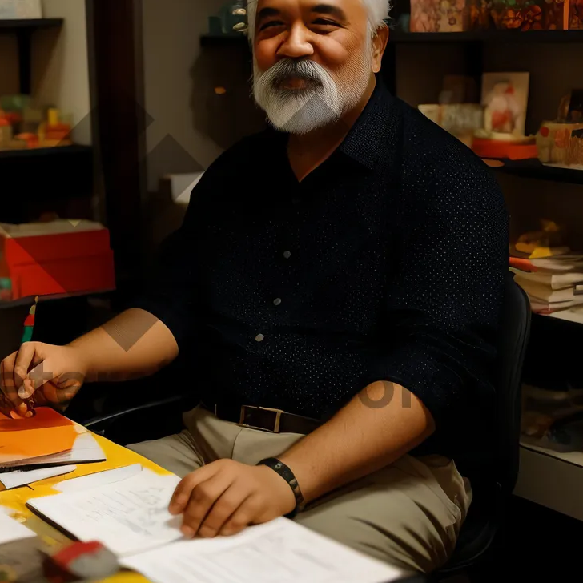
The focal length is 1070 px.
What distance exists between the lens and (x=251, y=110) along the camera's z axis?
12.3 feet

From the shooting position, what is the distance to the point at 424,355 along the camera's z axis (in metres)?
1.92

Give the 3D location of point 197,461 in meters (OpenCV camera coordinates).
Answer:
(-0.19, 0.35, 2.21)

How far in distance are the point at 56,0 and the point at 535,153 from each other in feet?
5.11

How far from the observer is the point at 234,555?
4.60ft

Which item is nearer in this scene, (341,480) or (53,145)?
(341,480)

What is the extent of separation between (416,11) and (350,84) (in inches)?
38.9

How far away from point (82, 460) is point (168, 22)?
2.17m

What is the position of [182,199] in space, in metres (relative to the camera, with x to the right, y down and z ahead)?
(-0.34, -0.29, 3.35)

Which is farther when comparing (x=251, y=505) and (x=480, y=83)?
(x=480, y=83)

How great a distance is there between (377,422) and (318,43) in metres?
0.81

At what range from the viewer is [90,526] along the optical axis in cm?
148

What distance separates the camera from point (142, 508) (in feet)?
5.09

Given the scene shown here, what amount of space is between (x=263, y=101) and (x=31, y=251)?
125cm

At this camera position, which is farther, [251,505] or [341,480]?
[341,480]

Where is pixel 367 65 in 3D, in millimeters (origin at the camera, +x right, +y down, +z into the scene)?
(160, -474, 2225)

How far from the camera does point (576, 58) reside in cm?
312

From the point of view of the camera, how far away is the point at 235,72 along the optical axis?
12.3ft

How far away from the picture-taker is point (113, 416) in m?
2.24

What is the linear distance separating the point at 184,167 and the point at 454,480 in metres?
1.85

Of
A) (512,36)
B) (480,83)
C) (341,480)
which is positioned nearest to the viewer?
(341,480)

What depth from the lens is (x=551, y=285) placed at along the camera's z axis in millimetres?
2914

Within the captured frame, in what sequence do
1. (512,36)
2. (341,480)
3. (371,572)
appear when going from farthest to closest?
1. (512,36)
2. (341,480)
3. (371,572)
